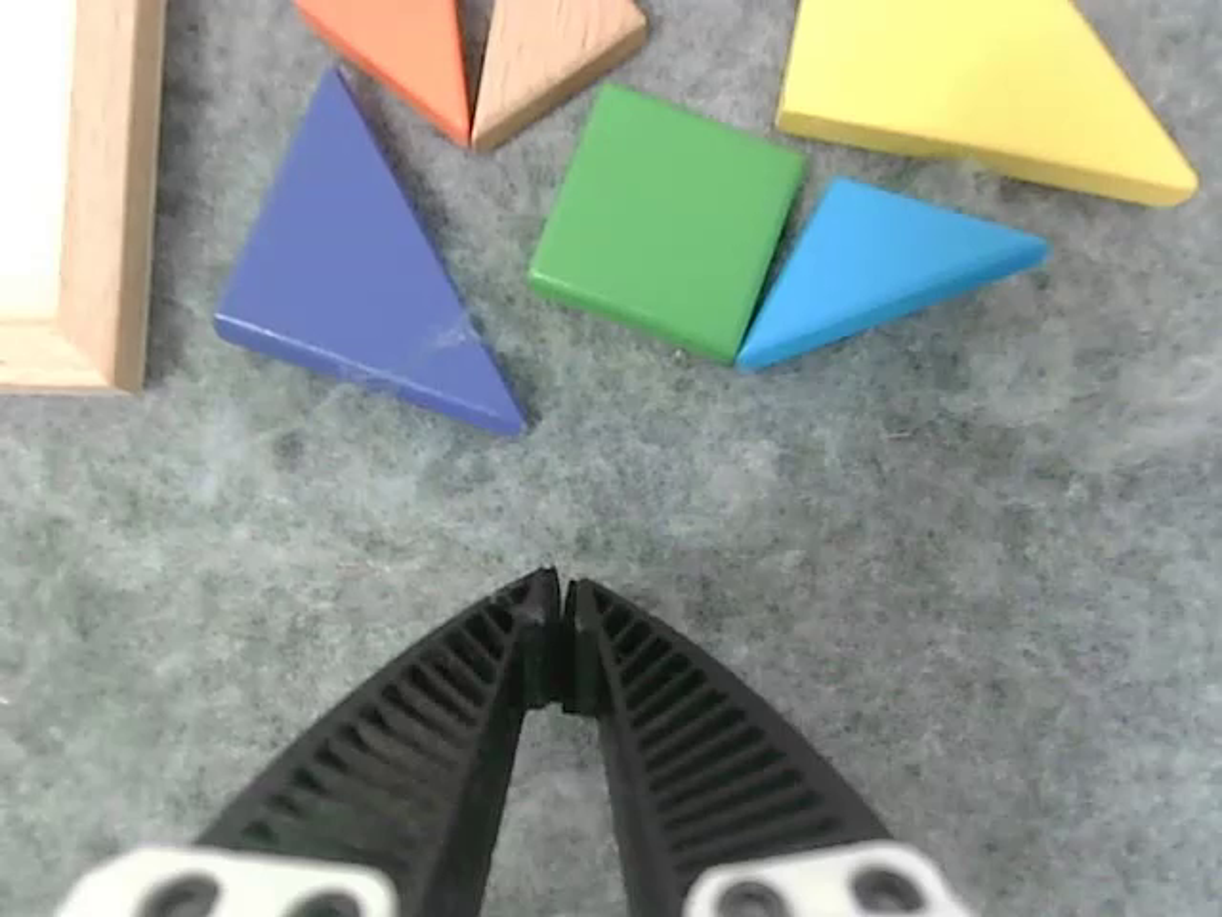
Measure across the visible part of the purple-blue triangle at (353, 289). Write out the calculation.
True size ≈ 3.2 cm
Endpoints: (247, 347), (433, 246)
Size in pixels = √((433 - 247)² + (347 - 246)²) = 212 px
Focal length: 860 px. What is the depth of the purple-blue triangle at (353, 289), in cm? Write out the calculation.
Depth = focal length × true size / size in pixels = 860 × 3.2 / 212 = 13.0 cm
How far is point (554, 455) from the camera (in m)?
0.135
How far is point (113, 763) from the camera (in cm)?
12.8
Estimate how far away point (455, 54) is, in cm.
13.4
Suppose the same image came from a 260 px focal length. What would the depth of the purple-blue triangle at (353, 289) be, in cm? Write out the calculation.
Depth = focal length × true size / size in pixels = 260 × 3.2 / 212 = 3.9 cm
